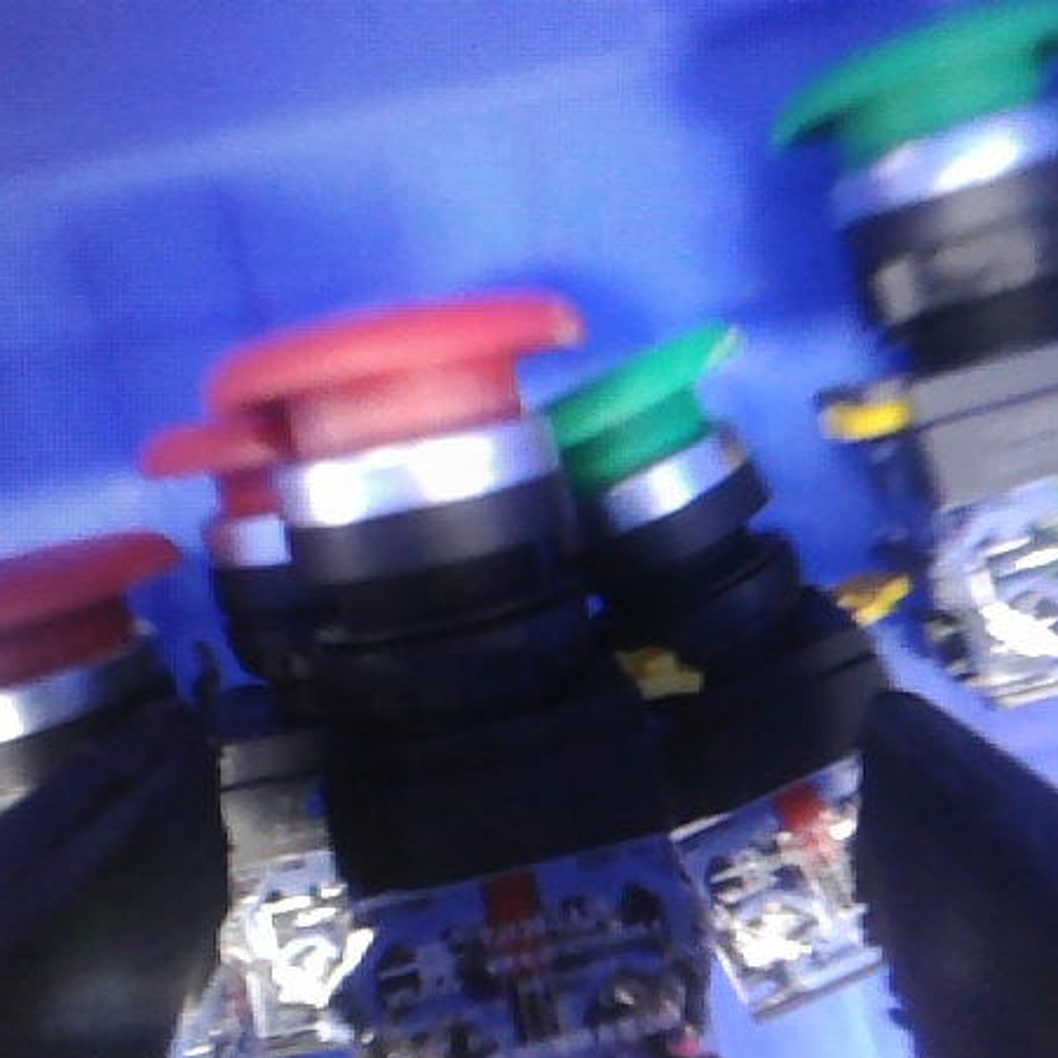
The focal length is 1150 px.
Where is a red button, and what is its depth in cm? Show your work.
Location: (17, 620)
Edges: (1, 559), (31, 679)
Apparent size = sqrt((31 - 1)^2 + (679 - 559)^2) = 124 px
Actual size: about 1.4 cm
Depth = focal length * actual size / apparent size = 1150 * 1.4 / 124 = 13.0 cm
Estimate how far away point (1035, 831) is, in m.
0.081
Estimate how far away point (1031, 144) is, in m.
0.128
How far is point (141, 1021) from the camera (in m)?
0.093
